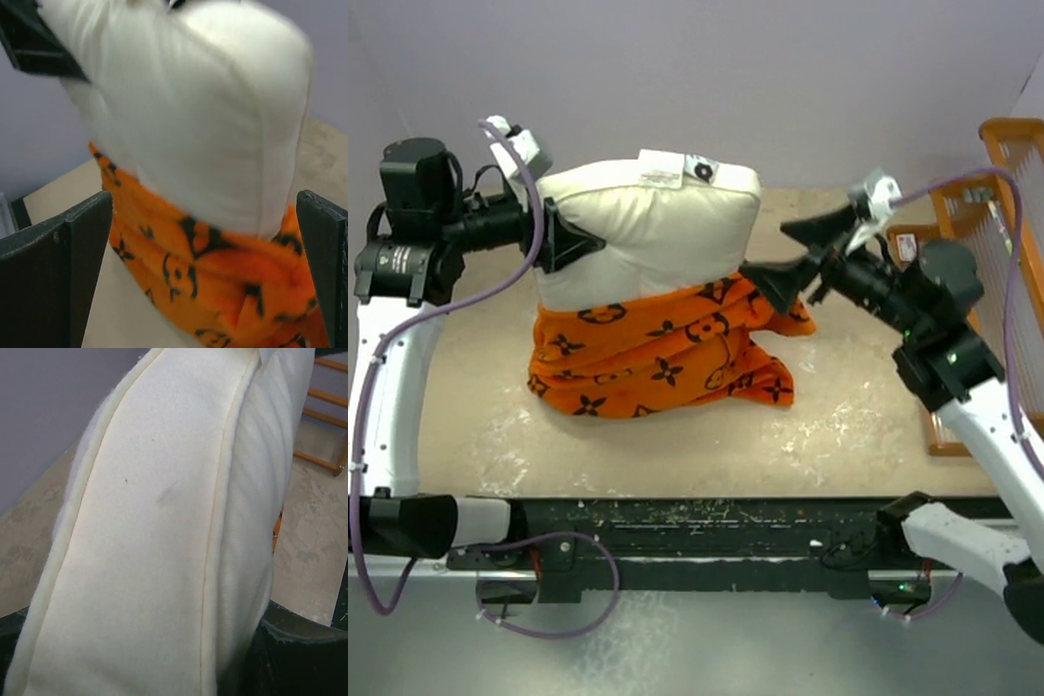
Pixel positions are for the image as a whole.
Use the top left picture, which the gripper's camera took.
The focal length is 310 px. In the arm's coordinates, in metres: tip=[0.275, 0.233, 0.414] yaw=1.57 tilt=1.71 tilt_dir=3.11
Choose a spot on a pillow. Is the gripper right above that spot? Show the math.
Pillow: pixel (185, 104)
Spot straight below the gripper: (237, 318)
Error right in the picture ≈ -0.005 m
Error up in the picture ≈ 0.042 m
Picture right, in the arm's axes = (cos(yaw), sin(yaw)) = (cos(1.57), sin(1.57)) = (0.001, 1.000)
Picture up, in the arm's axes = (-sin(yaw), cos(yaw)) = (-1.000, 0.001)
Move = error right × picture right + error up × picture up = -0.005 × (0.001, 1.000) + 0.042 × (-1.000, 0.001) = (-0.042, -0.005) m
New position = tip + move = (0.275, 0.233) + (-0.042, -0.005) = (0.233, 0.228) m
Distance to move = √((-0.042)² + (-0.005)²) = 0.042 m
Lined up (within 0.02 m)? 0.042 ≥ 0.02, so no
